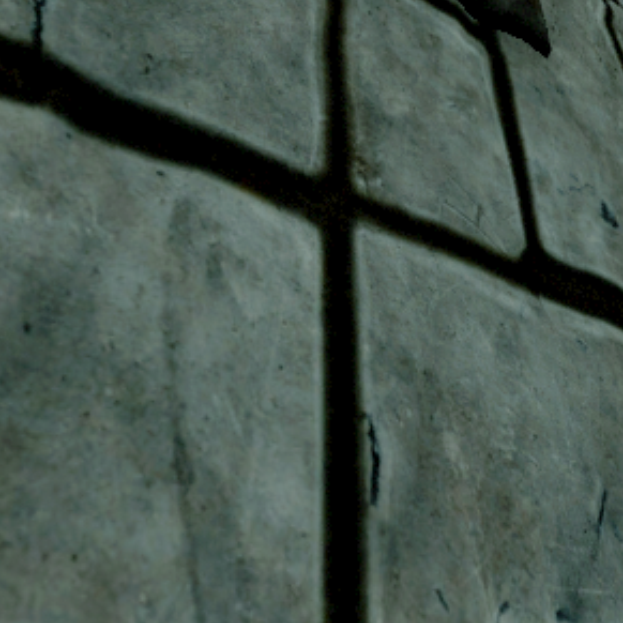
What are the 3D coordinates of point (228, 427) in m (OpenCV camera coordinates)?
(-0.09, 0.11, 0.72)

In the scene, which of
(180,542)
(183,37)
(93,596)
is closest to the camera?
(93,596)

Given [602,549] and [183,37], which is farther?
[602,549]

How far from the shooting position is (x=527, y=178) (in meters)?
1.28

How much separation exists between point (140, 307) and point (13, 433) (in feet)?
0.55

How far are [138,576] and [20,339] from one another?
0.23 meters

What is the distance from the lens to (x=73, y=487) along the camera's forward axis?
59cm

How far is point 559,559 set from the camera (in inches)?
38.6

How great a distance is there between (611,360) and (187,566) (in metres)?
0.85

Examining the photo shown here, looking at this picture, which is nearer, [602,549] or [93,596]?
[93,596]

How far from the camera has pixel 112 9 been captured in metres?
0.79

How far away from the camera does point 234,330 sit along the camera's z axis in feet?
2.46

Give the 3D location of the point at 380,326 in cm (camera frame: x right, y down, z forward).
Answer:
(8, 1, 90)

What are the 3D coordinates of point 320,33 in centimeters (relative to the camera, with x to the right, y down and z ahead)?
(1, -44, 104)

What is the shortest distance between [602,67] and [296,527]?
1.47 m

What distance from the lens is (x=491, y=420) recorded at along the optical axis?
39.0 inches

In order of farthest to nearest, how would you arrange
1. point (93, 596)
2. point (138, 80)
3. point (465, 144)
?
point (465, 144), point (138, 80), point (93, 596)

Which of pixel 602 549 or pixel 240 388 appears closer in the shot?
pixel 240 388

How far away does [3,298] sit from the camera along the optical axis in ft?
1.95

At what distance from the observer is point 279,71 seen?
3.13 ft

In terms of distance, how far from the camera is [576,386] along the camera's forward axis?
1137 millimetres

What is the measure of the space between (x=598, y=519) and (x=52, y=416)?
789 mm

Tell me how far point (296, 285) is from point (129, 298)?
232 mm
